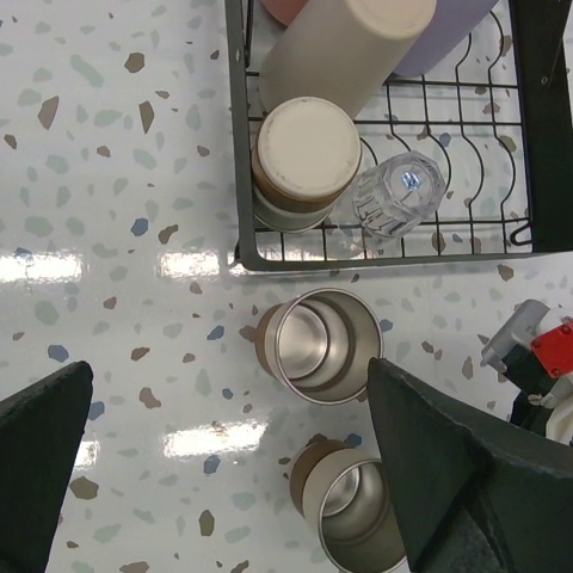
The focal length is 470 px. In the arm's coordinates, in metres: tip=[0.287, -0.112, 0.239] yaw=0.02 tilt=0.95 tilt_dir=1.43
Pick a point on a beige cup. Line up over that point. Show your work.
Beige cup: at (332, 480)
Spot straight below the gripper: (180, 346)
Error right in the image ≈ 0.095 m
Error up in the image ≈ -0.087 m
Image right, in the arm's axes = (cos(yaw), sin(yaw)) = (cos(0.02), sin(0.02)) = (1.000, 0.020)
Image up, in the arm's axes = (-sin(yaw), cos(yaw)) = (-0.020, 1.000)
Move = error right × image right + error up × image up = 0.095 × (1.000, 0.020) + (-0.087) × (-0.020, 1.000) = (0.097, -0.085) m
Target = tip + move = (0.287, -0.112) + (0.097, -0.085) = (0.384, -0.197) m
Length of the move = √(0.097² + (-0.085)²) = 0.129 m
Already lined up (within 0.02 m)? 0.129 ≥ 0.02, so no
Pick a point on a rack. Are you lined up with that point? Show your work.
Rack: at (488, 114)
Spot straight below the gripper: (180, 346)
Error right in the image ≈ 0.293 m
Error up in the image ≈ 0.223 m
Image right, in the arm's axes = (cos(yaw), sin(yaw)) = (cos(0.02), sin(0.02)) = (1.000, 0.020)
Image up, in the arm's axes = (-sin(yaw), cos(yaw)) = (-0.020, 1.000)
Move = error right × image right + error up × image up = 0.293 × (1.000, 0.020) + 0.223 × (-0.020, 1.000) = (0.289, 0.229) m
Target = tip + move = (0.287, -0.112) + (0.289, 0.229) = (0.576, 0.117) m
Length of the move = √(0.289² + 0.229²) = 0.369 m
Lined up (within 0.02 m)? 0.369 ≥ 0.02, so no
